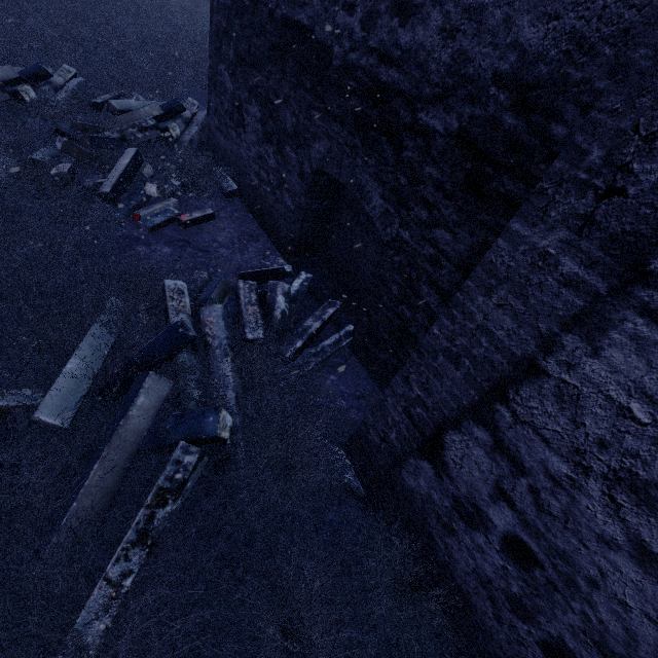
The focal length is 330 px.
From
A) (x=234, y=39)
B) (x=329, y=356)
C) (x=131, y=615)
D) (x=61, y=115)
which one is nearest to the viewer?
(x=131, y=615)

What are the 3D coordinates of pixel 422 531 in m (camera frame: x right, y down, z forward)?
(0.60, 1.29, 2.11)

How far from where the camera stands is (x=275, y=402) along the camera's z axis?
2613 mm

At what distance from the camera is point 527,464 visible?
143 cm

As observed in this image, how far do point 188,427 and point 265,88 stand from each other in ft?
13.1

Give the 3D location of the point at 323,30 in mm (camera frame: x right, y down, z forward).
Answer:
(-51, -2695, 2969)

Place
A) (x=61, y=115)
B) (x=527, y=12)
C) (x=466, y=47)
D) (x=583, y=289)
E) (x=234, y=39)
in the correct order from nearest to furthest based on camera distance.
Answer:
1. (x=583, y=289)
2. (x=527, y=12)
3. (x=466, y=47)
4. (x=234, y=39)
5. (x=61, y=115)

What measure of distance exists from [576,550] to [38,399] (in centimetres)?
306

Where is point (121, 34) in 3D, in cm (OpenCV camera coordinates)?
(-537, -764, 853)

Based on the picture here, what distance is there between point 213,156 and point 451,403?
18.1ft

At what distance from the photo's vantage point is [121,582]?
1.69 m

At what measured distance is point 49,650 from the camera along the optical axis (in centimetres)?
150

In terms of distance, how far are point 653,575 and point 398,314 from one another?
219cm

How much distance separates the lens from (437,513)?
1960 mm

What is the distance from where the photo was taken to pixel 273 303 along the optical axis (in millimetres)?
3506

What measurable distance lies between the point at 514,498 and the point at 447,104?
2375 millimetres

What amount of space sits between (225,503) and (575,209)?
8.25 ft

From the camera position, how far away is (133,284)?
9.55 ft

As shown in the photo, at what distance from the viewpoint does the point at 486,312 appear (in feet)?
4.78

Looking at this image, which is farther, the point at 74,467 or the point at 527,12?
the point at 74,467

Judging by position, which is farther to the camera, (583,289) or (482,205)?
(482,205)

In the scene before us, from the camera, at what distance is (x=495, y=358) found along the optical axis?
147 centimetres
